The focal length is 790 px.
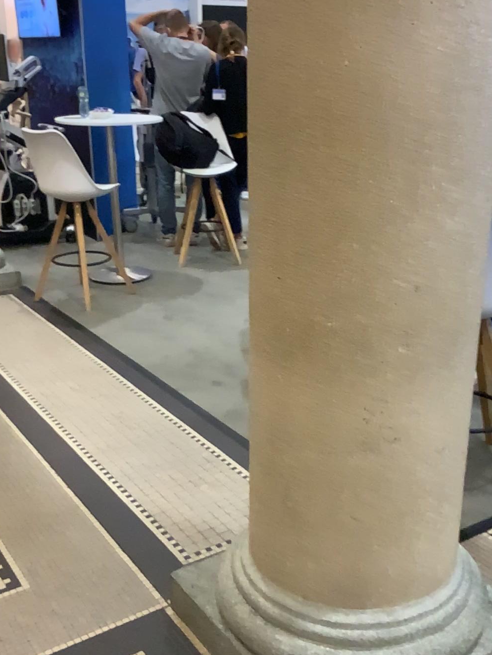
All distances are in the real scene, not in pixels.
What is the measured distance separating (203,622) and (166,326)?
8.77 ft

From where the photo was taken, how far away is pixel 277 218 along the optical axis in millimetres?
1632

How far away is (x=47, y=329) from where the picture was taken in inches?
182

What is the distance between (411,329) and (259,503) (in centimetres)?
59

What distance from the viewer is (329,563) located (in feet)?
5.92

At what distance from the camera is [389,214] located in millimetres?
1534

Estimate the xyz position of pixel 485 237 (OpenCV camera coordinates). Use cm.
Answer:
(51, -19, 169)

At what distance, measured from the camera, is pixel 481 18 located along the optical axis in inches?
58.2

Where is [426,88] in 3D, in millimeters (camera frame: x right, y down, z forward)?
(332, -440, 1467)

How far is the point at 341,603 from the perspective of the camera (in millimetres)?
1842

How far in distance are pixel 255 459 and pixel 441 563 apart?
516 millimetres

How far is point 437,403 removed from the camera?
1.71m

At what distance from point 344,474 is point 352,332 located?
1.07 ft

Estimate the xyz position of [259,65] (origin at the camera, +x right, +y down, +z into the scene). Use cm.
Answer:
(3, -51, 157)

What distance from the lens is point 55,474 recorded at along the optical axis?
9.93ft

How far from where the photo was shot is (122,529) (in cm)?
265

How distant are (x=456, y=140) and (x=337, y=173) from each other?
0.77 ft

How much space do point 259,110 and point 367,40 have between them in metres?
0.27
